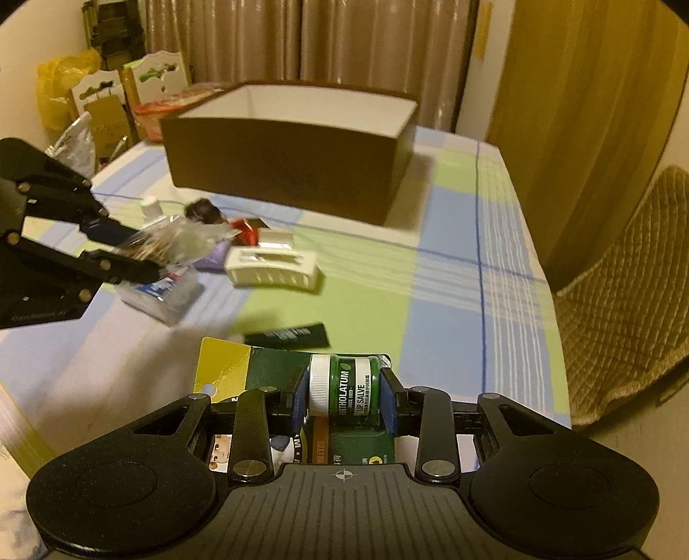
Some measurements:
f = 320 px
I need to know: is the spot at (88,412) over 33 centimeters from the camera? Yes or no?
no

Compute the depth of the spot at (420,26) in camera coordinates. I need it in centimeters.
102.1 centimeters

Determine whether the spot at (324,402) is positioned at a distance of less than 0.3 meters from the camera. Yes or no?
yes

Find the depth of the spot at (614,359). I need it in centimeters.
53.2 centimeters

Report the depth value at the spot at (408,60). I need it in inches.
46.0 inches

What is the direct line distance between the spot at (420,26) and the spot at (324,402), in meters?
1.580 meters

